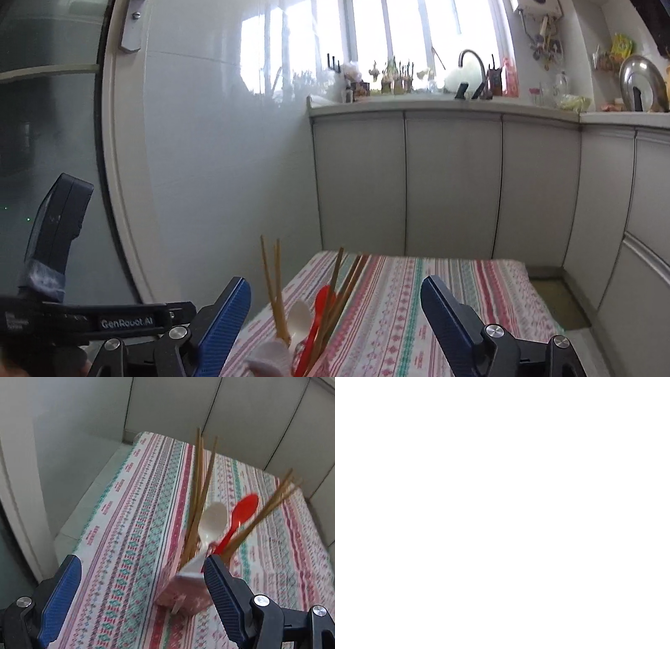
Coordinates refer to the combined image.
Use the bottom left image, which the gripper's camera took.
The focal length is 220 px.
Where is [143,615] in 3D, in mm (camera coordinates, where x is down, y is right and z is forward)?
(151, -32, 290)

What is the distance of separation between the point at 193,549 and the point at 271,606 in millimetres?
204

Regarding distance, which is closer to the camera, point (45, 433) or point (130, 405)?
point (45, 433)

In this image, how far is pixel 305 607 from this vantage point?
0.366m

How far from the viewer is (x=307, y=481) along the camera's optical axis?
1.104m

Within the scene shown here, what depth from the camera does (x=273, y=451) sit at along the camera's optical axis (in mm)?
1032

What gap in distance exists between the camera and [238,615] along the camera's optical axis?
0.074m

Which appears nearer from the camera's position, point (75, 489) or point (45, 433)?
point (45, 433)

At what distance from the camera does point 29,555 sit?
10.87 inches

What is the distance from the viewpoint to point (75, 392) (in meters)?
0.474

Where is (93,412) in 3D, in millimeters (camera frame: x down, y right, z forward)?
(-336, -242, 631)

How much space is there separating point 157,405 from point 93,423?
1.405ft

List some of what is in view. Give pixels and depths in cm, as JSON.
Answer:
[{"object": "red spoon", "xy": [242, 511], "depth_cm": 26.0}, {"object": "small white spoon", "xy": [212, 518], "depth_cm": 27.0}, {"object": "pink perforated holder", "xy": [182, 593], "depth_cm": 25.5}]

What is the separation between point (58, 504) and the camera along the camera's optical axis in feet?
2.072

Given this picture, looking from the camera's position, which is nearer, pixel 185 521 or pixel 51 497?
pixel 185 521

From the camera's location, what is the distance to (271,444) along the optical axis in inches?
39.52

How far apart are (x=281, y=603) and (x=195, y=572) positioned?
0.889ft

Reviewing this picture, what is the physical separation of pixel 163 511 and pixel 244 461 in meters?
0.844
